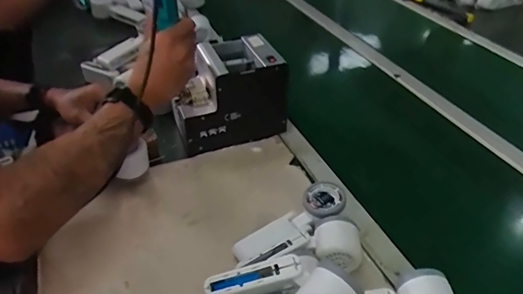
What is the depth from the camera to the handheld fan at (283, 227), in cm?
56.2
